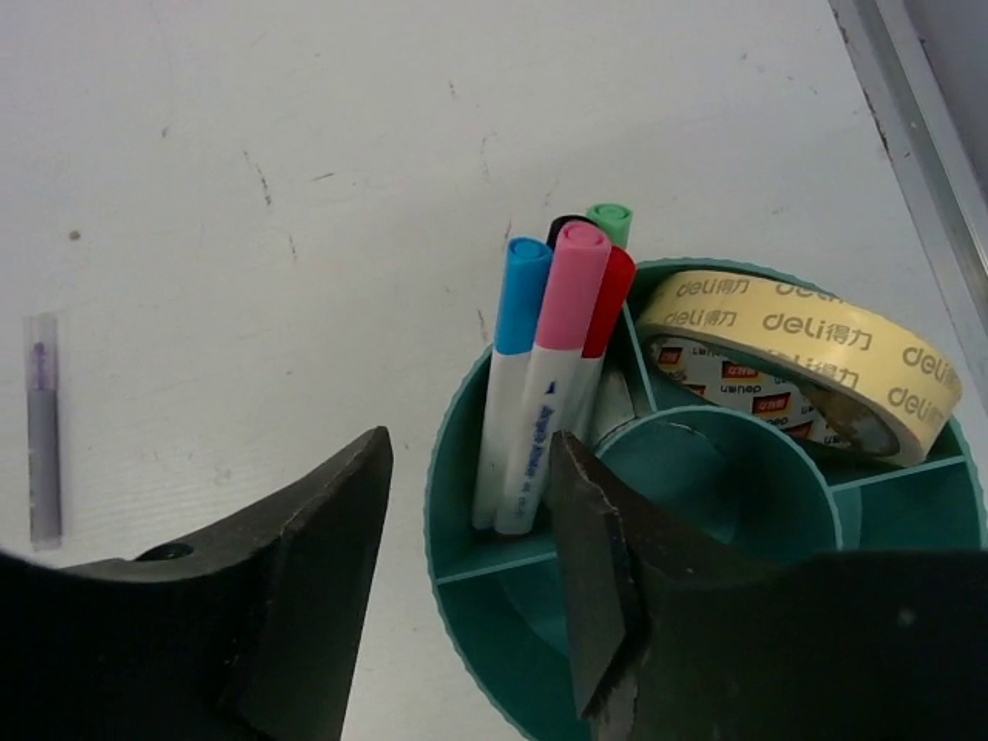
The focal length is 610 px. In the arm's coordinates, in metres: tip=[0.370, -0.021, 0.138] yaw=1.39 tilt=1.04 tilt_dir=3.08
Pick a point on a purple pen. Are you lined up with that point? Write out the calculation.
Purple pen: at (39, 328)
Spot straight below the gripper: (491, 449)
Error right in the image ≈ -0.262 m
Error up in the image ≈ 0.064 m
Image right, in the arm's axes = (cos(yaw), sin(yaw)) = (cos(1.39), sin(1.39)) = (0.180, 0.984)
Image up, in the arm's axes = (-sin(yaw), cos(yaw)) = (-0.984, 0.180)
Move = error right · image right + error up · image up = -0.262 · (0.180, 0.984) + 0.064 · (-0.984, 0.180) = (-0.110, -0.246) m
Goal = tip + move = (0.370, -0.021) + (-0.110, -0.246) = (0.260, -0.267) m
Distance to move = √((-0.110)² + (-0.246)²) = 0.269 m
Lined up (within 0.02 m)? 0.269 ≥ 0.02, so no
